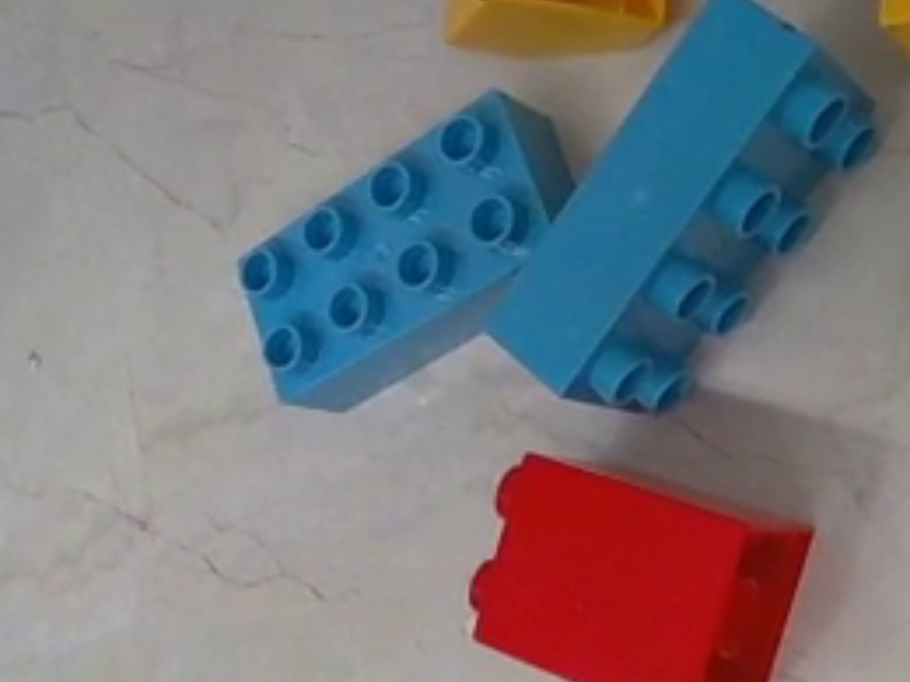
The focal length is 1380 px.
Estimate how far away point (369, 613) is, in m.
0.271
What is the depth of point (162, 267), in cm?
30.6
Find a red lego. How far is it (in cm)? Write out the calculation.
Pixel: (649, 596)
Edge pixels: (494, 557), (777, 636)
Span in the image = √((777 - 494)² + (636 - 557)²) = 294 px
True span ≈ 4.6 cm
Depth = focal length · true span / span in the image = 1380 · 4.6 / 294 = 21.6 cm
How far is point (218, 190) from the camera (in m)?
0.298
